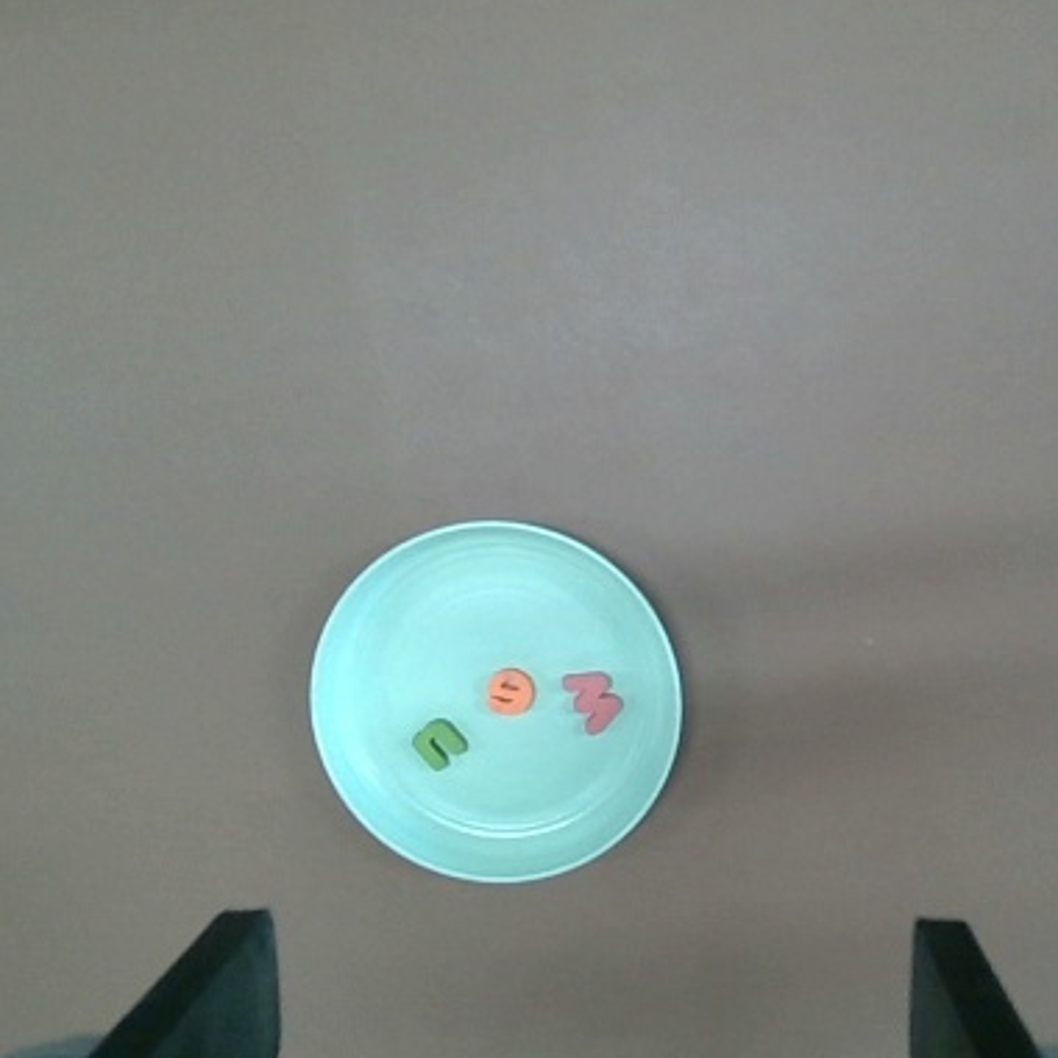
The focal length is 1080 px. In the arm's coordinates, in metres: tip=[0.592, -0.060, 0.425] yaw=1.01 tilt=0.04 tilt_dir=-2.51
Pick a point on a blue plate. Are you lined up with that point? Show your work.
Blue plate: pixel (491, 680)
Going straight down, the gripper lands at: (675, 577)
Gap right in the picture: about -0.101 m
Gap up in the picture: about -0.055 m
Picture right, in the arm's axes = (cos(yaw), sin(yaw)) = (cos(1.01), sin(1.01)) = (0.532, 0.847)
Picture up, in the arm's axes = (-sin(yaw), cos(yaw)) = (-0.847, 0.532)
Move = gap right * picture right + gap up * picture up = -0.101 * (0.532, 0.847) + (-0.055) * (-0.847, 0.532) = (-0.007, -0.115) m
Goal = tip + move = (0.592, -0.060) + (-0.007, -0.115) = (0.585, -0.175) m
Length of the move = sqrt((-0.007)^2 + (-0.115)^2) = 0.115 m
Lined up (within 0.02 m)? 0.115 >= 0.02, so no
